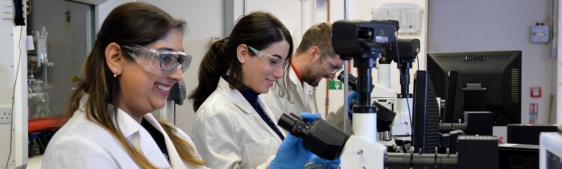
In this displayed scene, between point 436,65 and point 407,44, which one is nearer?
point 407,44

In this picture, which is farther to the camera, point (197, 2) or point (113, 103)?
point (197, 2)

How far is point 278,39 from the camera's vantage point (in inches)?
67.6

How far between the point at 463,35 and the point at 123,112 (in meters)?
4.45

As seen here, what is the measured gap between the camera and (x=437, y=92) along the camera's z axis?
213 centimetres

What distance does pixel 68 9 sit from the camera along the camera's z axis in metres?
3.66

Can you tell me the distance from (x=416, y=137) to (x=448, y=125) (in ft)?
1.36

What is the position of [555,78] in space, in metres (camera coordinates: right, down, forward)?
(2.91, -0.06, 4.39)

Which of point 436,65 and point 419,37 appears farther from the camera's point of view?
point 419,37

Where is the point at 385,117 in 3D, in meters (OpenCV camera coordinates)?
(0.43, 0.14, 1.68)

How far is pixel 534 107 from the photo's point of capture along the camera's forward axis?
454 centimetres

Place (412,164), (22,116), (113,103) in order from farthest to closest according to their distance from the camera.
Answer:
(22,116), (113,103), (412,164)

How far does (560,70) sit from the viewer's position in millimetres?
4199

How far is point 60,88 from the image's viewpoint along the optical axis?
11.8 ft

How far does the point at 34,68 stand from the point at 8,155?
0.90 meters

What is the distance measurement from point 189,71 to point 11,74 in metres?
1.87

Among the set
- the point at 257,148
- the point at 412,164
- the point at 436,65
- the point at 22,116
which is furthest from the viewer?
the point at 22,116

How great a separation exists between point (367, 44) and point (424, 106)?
52cm

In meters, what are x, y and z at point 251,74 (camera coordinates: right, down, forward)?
(-0.12, -0.04, 1.70)

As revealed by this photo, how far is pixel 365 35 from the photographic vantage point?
0.80 meters

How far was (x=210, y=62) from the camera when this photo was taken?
5.85ft

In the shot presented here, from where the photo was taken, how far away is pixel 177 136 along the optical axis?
1.30 metres

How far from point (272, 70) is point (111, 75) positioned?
2.57ft
